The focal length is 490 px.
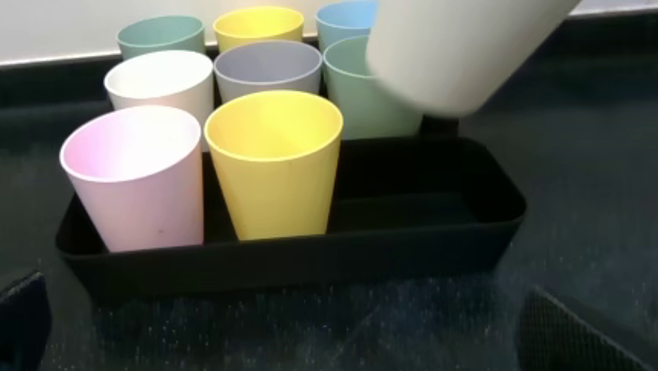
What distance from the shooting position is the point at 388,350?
0.258 meters

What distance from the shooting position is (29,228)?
327 millimetres

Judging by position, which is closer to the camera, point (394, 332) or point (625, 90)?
point (394, 332)

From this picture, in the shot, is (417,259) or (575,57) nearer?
(417,259)

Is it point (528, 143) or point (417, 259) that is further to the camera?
point (528, 143)

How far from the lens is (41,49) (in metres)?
0.452

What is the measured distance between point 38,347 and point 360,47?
31.1 cm

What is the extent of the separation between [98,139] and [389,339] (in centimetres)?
19.2

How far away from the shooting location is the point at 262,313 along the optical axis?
0.273 metres

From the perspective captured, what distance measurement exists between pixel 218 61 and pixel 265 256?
16.1 centimetres

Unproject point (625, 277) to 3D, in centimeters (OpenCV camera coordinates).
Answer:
(16.2, 5.0, 30.1)

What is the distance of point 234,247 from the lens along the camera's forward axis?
0.254 meters

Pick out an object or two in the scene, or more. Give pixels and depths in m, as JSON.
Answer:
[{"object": "tray", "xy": [420, 239], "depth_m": 0.268}, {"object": "tabletop", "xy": [632, 216], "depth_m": 0.344}]

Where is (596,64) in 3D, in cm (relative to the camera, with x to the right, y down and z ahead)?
(26.2, -12.1, 52.2)

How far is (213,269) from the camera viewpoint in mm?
265

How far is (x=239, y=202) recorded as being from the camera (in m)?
0.259

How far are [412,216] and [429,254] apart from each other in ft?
0.191

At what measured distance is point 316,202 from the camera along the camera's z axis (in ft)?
0.880
